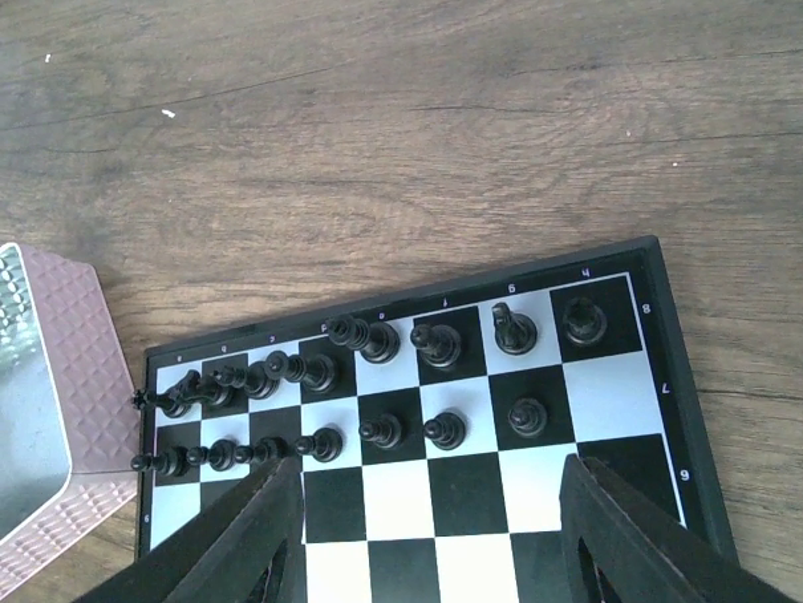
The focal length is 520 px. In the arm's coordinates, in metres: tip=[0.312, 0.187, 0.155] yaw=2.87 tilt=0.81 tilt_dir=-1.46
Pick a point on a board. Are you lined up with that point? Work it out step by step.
Board: pixel (422, 531)
Going straight down, the gripper lands at: (543, 474)
Error right in the picture ≈ -0.052 m
Error up in the picture ≈ -0.024 m
Picture right, in the arm's axes = (cos(yaw), sin(yaw)) = (cos(2.87), sin(2.87)) = (-0.963, 0.268)
Picture up, in the arm's axes = (-sin(yaw), cos(yaw)) = (-0.268, -0.963)
Move = error right × picture right + error up × picture up = -0.052 × (-0.963, 0.268) + (-0.024) × (-0.268, -0.963) = (0.057, 0.009) m
New position = tip + move = (0.312, 0.187) + (0.057, 0.009) = (0.369, 0.196) m
Distance to move = √(0.057² + 0.009²) = 0.058 m
Lined up (within 0.02 m)? 0.058 ≥ 0.02, so no
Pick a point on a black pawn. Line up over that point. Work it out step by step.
Black pawn: pixel (443, 429)
Going straight down, the gripper lands at: (543, 474)
Error right in the picture ≈ -0.037 m
Error up in the picture ≈ 0.018 m
Picture right, in the arm's axes = (cos(yaw), sin(yaw)) = (cos(2.87), sin(2.87)) = (-0.963, 0.268)
Picture up, in the arm's axes = (-sin(yaw), cos(yaw)) = (-0.268, -0.963)
Move = error right × picture right + error up × picture up = -0.037 × (-0.963, 0.268) + 0.018 × (-0.268, -0.963) = (0.031, -0.027) m
New position = tip + move = (0.312, 0.187) + (0.031, -0.027) = (0.343, 0.160) m
Distance to move = √(0.031² + (-0.027)²) = 0.041 m
Lined up to begin with (within 0.02 m)? 0.041 ≥ 0.02, so no
